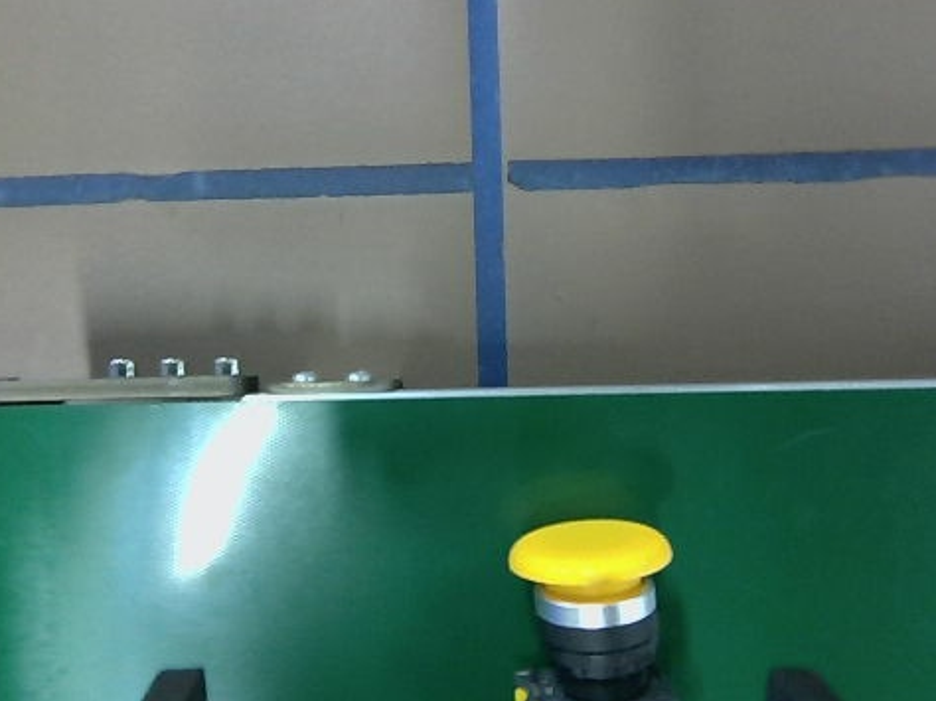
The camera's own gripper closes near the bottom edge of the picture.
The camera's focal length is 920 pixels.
The left-right offset of the yellow-capped button at pixel (x=587, y=561) with respect to the end effector is 29 mm right.
The gripper's remaining advance to be level with the yellow-capped button at pixel (x=587, y=561) is 74 mm.
